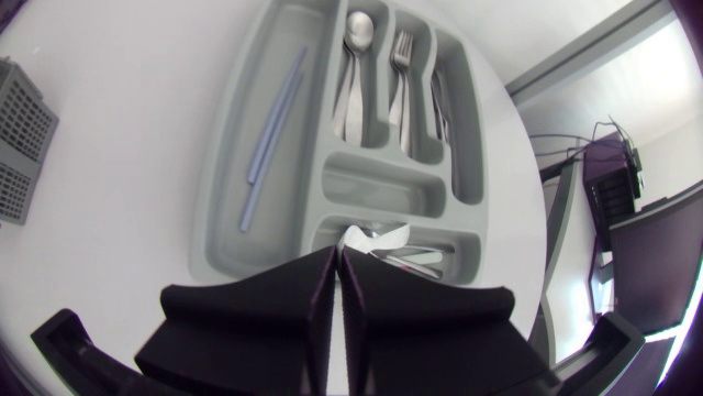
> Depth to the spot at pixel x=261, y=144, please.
approx. 0.219 m
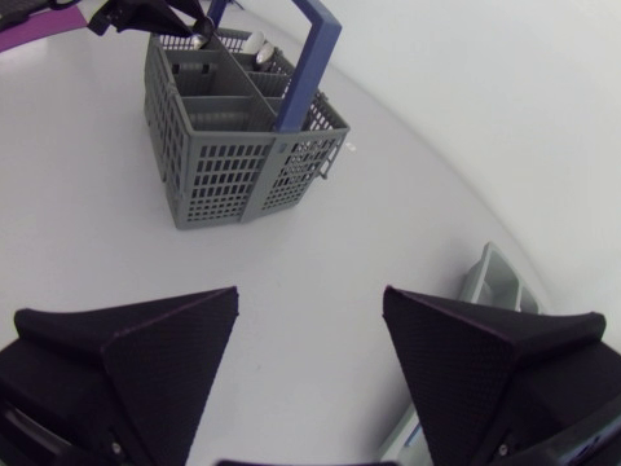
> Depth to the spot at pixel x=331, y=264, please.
approx. 0.314 m
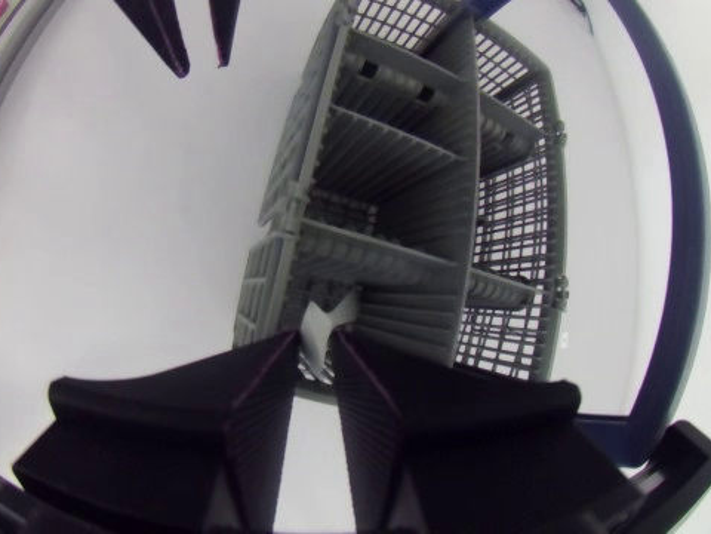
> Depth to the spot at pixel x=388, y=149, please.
approx. 0.159 m
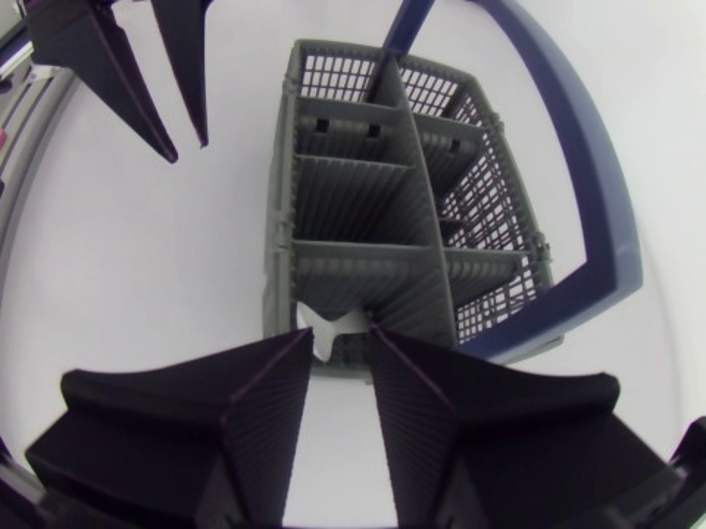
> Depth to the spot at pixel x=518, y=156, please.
approx. 0.395 m
